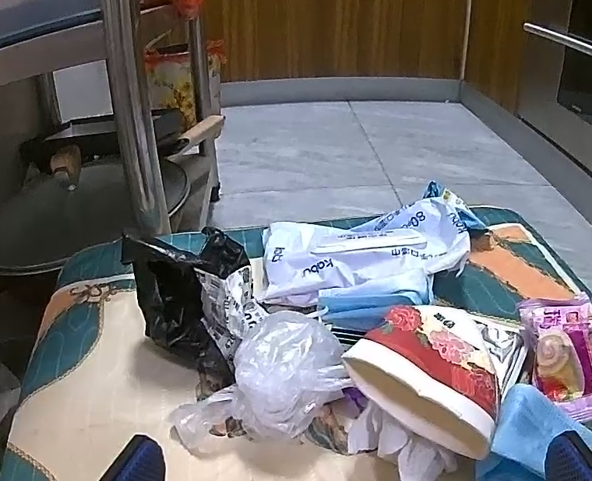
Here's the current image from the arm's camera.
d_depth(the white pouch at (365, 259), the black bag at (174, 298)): 6 centimeters
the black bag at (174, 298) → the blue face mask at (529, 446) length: 25 centimeters
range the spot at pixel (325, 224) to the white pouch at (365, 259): 13 centimeters
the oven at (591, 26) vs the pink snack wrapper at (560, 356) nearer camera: The pink snack wrapper
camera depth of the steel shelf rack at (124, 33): 40 centimeters
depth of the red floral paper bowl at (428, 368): 25 centimeters
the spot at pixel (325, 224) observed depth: 51 centimeters
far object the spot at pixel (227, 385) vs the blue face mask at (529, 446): The spot at pixel (227, 385)
